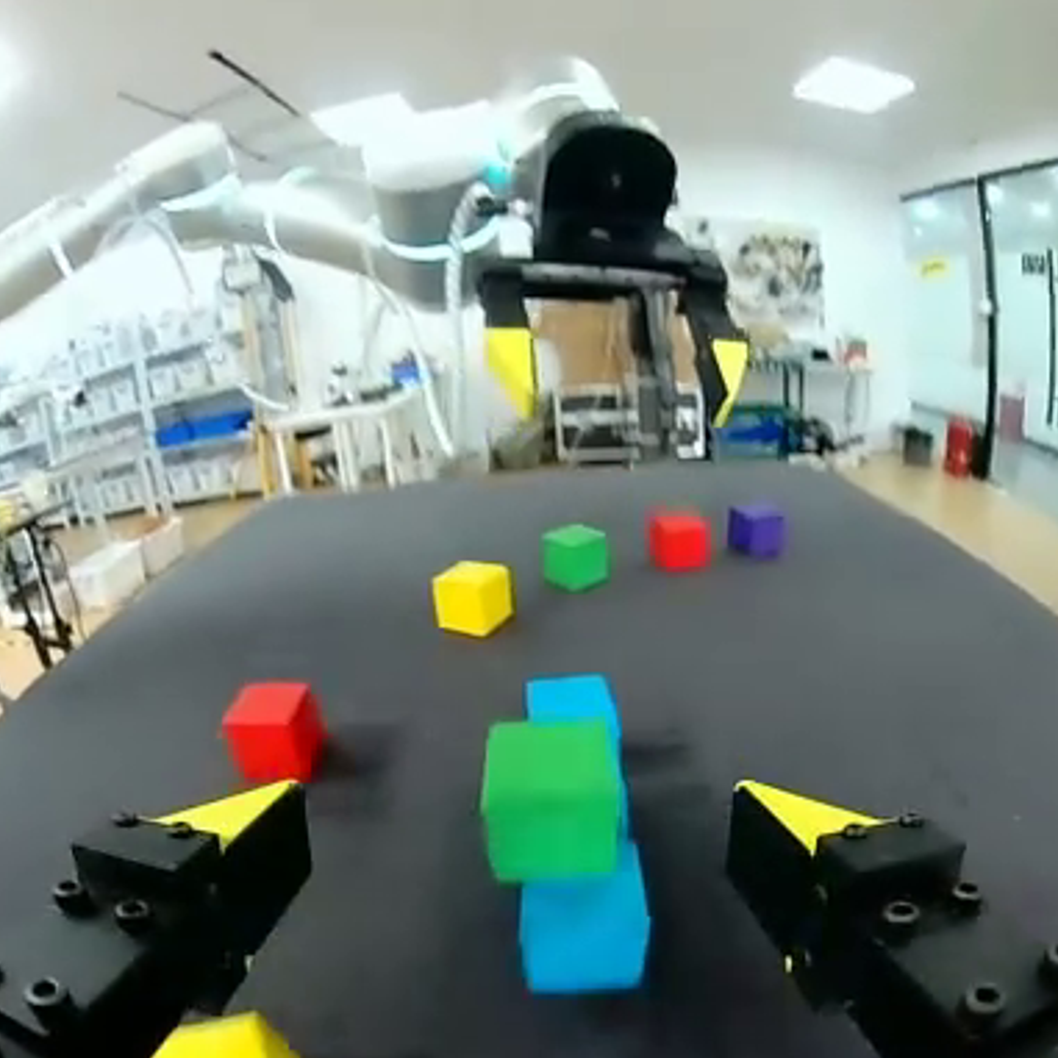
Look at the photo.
I'm curious how wide the green cube @ (551, 798) is.
Answer: 0.031m
How wide is the yellow cube @ (476, 590), so I know how far to open the claw?
Answer: 0.041m
how far away is the purple cube @ (753, 529) from the camera in this shot
Answer: 0.390m
What distance separates the red cube @ (273, 728) from the camera?
Answer: 0.200m
